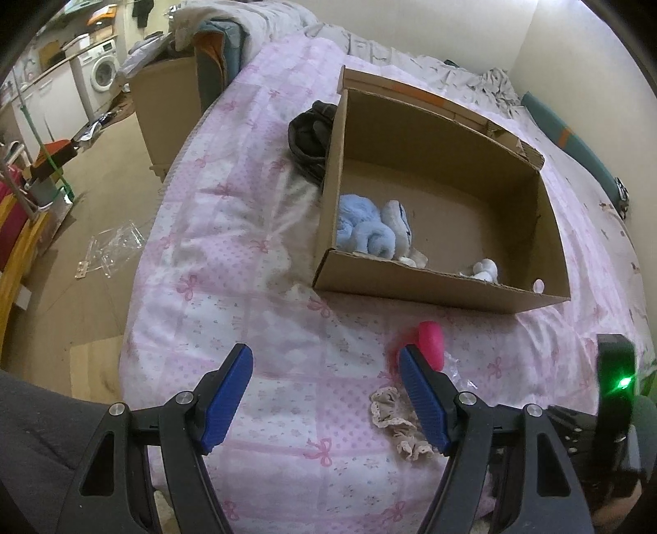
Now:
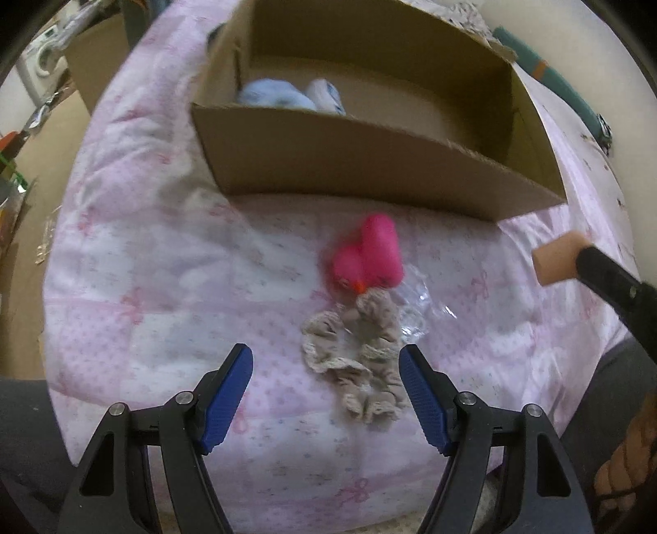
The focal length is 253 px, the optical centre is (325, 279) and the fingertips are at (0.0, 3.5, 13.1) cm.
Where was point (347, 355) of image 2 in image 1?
[401, 416]
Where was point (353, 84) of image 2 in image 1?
[411, 193]
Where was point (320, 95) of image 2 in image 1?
[396, 220]
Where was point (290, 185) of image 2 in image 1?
[369, 293]
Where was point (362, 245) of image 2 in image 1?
[418, 343]
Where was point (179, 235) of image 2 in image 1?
[285, 321]
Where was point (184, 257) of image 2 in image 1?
[290, 340]
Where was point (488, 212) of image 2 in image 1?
[508, 309]
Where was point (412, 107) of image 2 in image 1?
[456, 216]
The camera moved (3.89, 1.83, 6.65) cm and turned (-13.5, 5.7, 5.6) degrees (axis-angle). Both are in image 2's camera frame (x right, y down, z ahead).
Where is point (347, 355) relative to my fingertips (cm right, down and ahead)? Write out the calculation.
Match in image 1: (401, 416)
Lens distortion: too large to triangulate
Depth ~ 14.2 cm
Right of the camera = (x - centre x) * depth / focal length = (347 - 325) * 14.2 / 253 = 1.2 cm
Down from the camera = (y - centre y) * depth / focal length = (355 - 279) * 14.2 / 253 = 4.3 cm
From the fingertips = (right, down, depth) - fingertips = (1.2, 4.3, 14.2) - (0.0, 3.5, 13.1) = (1.2, 0.8, 1.1) cm
Between the fingers? maybe
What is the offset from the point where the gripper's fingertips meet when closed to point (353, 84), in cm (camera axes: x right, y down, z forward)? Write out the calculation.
Match in image 1: (411, 193)
Lens distortion: too large to triangulate
Depth ~ 20.3 cm
Right of the camera ~ 2.9 cm
Down from the camera ~ -20.1 cm
From the fingertips = (right, down, depth) - fingertips = (2.9, -20.1, 20.3) - (0.0, 3.5, 13.1) = (2.9, -23.6, 7.2) cm
Between the fingers? no
